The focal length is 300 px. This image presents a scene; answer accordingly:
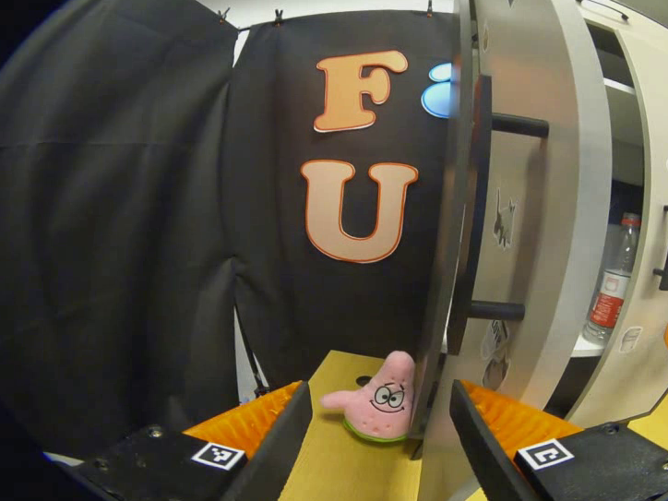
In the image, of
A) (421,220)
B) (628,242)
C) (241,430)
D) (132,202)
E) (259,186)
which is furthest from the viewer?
(259,186)

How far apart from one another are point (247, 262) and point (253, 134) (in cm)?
43.9

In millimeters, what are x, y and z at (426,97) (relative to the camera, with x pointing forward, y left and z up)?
(681, -239, 481)

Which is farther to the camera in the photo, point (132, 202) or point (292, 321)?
point (292, 321)

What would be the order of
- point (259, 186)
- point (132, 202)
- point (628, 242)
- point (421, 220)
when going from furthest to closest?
point (259, 186), point (421, 220), point (132, 202), point (628, 242)

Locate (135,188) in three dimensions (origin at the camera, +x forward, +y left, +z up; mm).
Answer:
(583, 490, 161)

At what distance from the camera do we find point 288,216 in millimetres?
853

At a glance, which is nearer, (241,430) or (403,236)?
(241,430)

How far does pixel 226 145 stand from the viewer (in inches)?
31.34

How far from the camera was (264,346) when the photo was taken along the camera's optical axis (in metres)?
0.95

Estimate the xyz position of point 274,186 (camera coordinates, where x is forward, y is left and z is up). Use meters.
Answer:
(0.852, 0.182, 0.213)

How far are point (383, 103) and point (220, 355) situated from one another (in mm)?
968

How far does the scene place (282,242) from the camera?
878 mm

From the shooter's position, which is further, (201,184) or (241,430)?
(201,184)

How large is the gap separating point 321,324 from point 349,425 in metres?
0.43

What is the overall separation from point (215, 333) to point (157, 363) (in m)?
0.22

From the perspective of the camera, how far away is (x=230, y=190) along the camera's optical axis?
82.2cm

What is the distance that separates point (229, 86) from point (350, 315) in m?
0.90

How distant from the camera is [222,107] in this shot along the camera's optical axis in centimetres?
76.4

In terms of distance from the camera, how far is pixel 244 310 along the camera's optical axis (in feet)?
2.98

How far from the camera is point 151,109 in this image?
56.6cm

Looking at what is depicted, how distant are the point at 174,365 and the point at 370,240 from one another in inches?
27.73

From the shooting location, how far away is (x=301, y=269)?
34.27 inches
